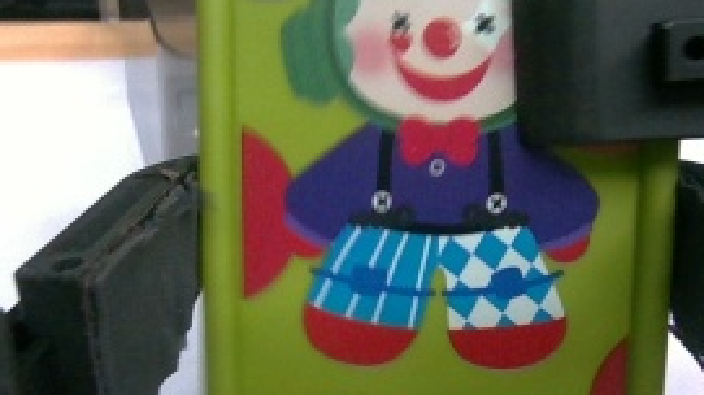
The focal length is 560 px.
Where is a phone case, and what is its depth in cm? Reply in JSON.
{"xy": [440, 258], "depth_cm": 10.6}
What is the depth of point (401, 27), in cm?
10.2
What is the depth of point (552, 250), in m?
0.102
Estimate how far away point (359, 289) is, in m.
0.110
